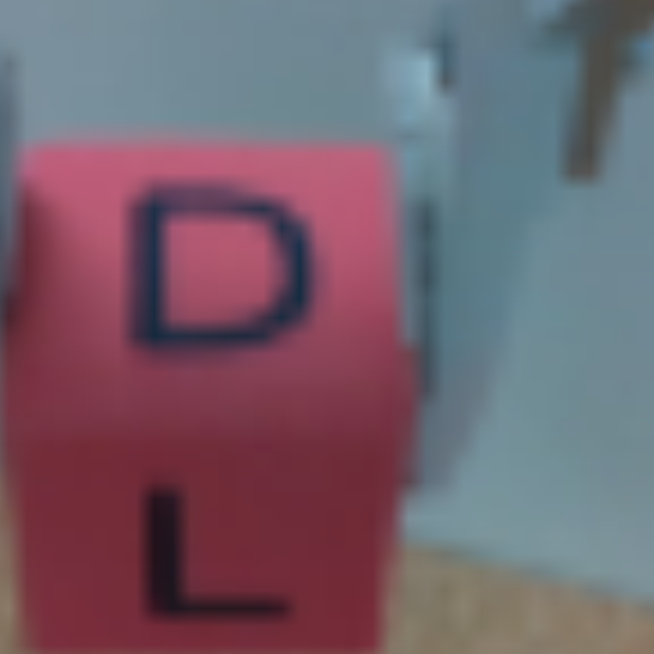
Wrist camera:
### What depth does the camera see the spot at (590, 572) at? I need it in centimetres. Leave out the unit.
45.0

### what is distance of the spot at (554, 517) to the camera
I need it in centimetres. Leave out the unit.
44.9

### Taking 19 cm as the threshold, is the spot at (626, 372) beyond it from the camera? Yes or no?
Yes.

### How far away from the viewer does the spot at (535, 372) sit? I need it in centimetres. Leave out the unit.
43.4

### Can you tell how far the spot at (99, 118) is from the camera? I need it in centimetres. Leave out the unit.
42.8

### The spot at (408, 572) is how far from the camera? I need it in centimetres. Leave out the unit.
44.1

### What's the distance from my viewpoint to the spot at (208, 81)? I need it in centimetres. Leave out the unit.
42.0

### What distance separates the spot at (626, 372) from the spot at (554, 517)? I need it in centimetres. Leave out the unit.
4.2

